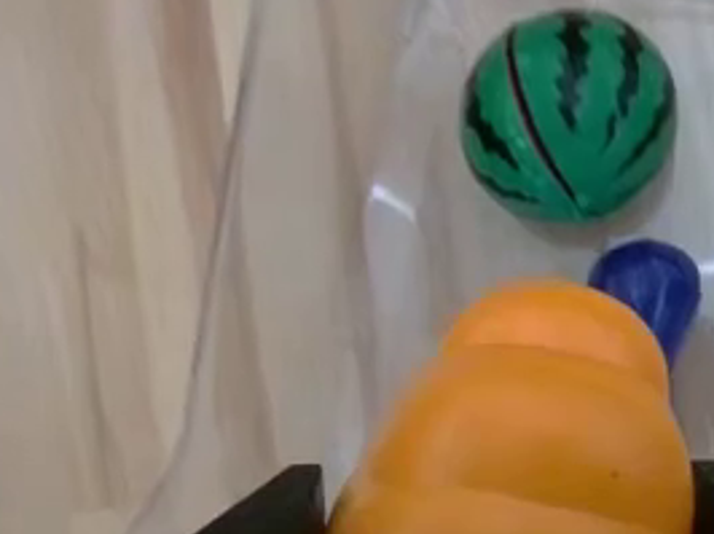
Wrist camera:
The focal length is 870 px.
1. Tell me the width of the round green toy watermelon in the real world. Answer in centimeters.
5.8
